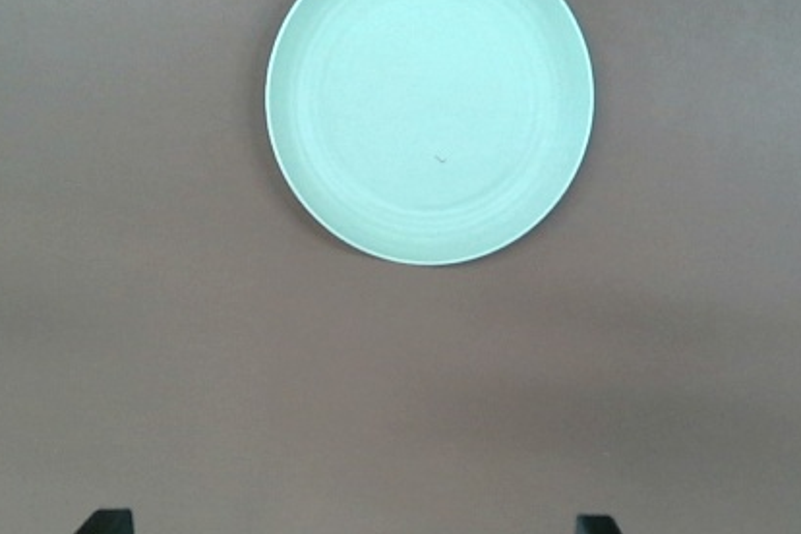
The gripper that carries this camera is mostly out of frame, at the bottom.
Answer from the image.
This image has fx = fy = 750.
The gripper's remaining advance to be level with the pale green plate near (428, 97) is 0.387 m.
